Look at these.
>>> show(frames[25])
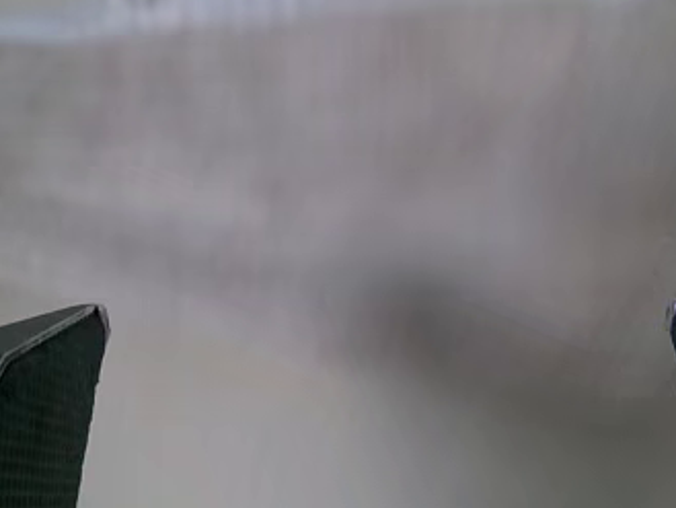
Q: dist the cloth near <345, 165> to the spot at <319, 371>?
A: Somewhere around 1.9 inches.
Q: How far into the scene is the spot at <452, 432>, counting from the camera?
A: The camera is 5.5 inches from the spot at <452, 432>.
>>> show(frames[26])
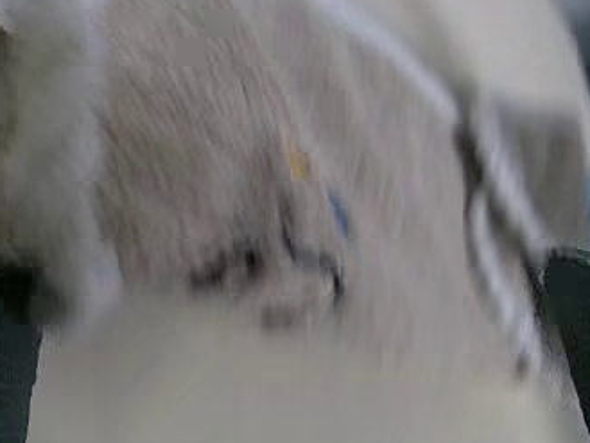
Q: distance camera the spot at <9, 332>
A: Looks like 3.1 inches.
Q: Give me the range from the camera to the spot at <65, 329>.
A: Looks like 3.6 inches.
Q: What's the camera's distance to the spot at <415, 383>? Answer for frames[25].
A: Approximately 5.9 inches.
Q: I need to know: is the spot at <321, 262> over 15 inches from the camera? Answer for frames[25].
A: No
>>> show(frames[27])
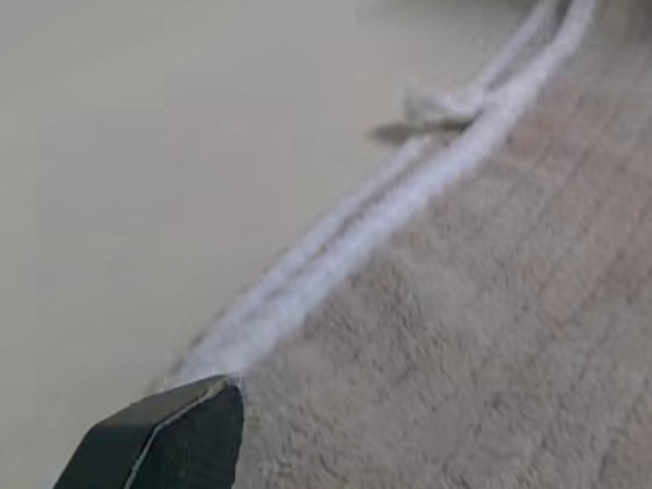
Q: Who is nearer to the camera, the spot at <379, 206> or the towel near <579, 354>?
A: The towel near <579, 354> is nearer the lens.
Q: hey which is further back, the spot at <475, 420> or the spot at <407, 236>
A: It would be the spot at <407, 236>.
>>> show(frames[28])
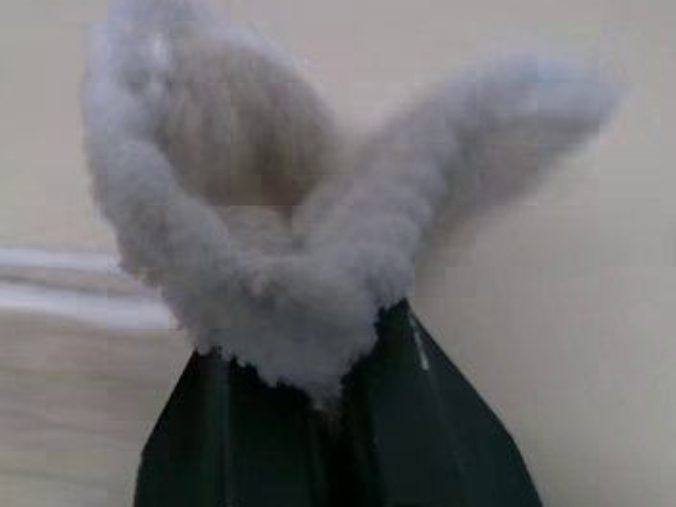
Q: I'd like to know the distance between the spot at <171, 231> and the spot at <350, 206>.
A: roughly 0.7 inches
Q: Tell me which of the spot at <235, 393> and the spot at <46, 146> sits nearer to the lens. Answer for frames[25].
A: Closer: the spot at <235, 393>
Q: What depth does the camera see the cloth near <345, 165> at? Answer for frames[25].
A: 7.2 inches from the camera.
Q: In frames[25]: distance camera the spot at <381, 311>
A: About 6.3 inches from the camera.
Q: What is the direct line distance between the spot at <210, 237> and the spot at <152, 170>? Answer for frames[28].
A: Just about 0.5 inches.
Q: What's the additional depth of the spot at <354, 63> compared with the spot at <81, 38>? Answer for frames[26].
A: Something like 4.0 inches.
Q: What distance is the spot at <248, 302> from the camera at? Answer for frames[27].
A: It's about 7.2 inches away.
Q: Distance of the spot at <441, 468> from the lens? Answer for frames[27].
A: The spot at <441, 468> sits about 5.7 inches away.
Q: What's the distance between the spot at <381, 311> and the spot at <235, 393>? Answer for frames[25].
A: About 1.4 inches, straight-line.
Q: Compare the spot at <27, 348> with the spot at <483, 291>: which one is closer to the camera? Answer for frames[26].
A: Going with the spot at <27, 348>.
